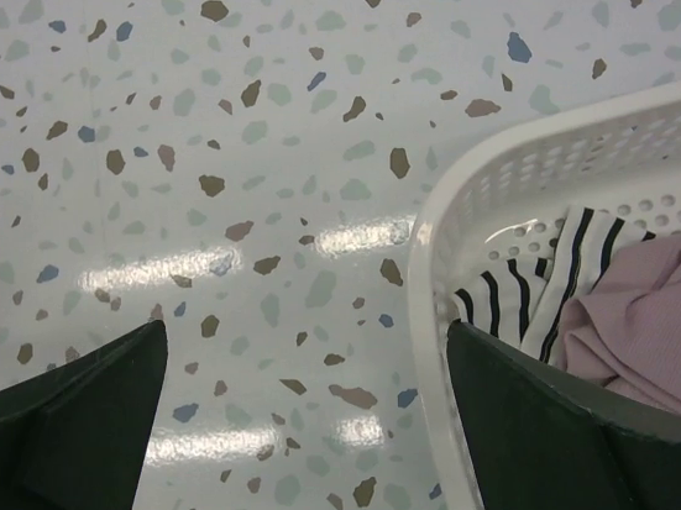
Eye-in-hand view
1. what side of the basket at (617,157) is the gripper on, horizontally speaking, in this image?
left
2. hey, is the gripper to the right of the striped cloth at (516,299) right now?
no
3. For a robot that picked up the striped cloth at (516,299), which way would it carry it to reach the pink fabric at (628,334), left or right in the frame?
right
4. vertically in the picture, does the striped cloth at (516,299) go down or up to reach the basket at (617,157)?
up
